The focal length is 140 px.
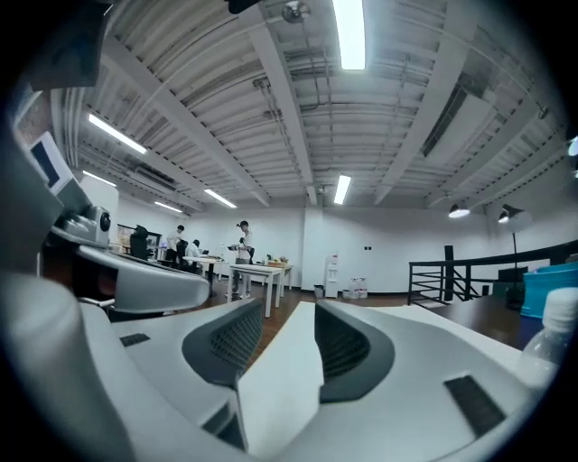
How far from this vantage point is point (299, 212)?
422.3cm

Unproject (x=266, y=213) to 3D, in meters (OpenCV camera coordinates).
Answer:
(-0.694, -0.544, 4.468)

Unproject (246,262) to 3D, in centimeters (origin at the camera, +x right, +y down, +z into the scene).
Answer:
(-90.7, 70.7, 285.7)

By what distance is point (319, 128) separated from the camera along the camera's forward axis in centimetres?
184.8

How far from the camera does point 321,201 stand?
12.921 ft

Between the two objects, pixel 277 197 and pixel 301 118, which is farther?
pixel 277 197

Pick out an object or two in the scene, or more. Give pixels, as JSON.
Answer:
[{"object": "bottle", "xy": [552, 338]}]

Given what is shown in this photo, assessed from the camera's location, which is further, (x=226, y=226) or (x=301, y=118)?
(x=226, y=226)

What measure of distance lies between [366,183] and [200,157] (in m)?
4.097

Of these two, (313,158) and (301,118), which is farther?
(313,158)

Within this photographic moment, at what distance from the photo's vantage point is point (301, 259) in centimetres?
394.3

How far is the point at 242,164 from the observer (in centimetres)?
289.1

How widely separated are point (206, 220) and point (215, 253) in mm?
1424

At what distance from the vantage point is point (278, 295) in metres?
2.466

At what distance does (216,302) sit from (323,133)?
3.453m

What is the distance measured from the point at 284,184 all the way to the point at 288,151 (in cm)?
131.8

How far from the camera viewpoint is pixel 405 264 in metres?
3.033

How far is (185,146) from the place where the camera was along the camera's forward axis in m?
2.198
